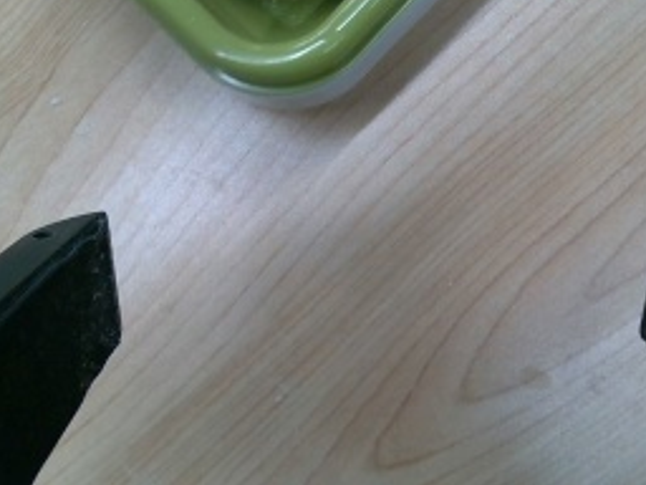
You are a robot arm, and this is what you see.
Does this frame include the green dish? yep
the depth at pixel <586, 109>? That's 0.124 metres.
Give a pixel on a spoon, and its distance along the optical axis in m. The camera can't see the spoon from here.
